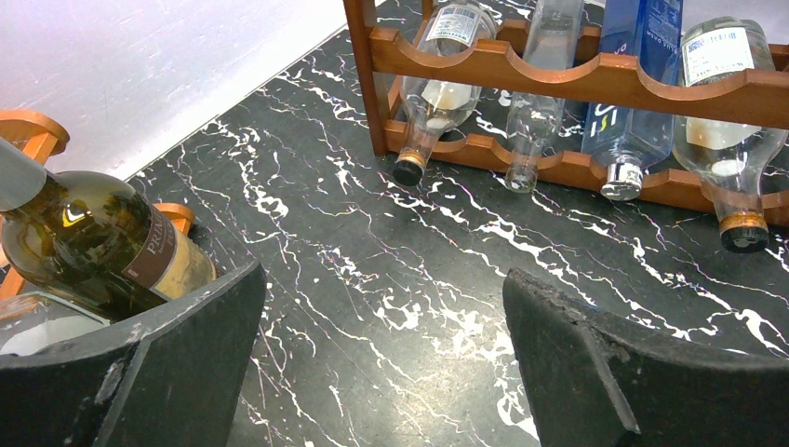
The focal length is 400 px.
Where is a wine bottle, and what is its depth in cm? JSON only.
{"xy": [94, 246], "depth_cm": 21.9}
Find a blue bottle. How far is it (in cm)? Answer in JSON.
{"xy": [628, 134], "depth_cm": 37.0}
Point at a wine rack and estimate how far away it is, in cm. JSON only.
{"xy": [31, 129], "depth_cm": 31.6}
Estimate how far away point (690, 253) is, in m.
0.37
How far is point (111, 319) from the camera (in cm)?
24.7
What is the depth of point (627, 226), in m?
0.39
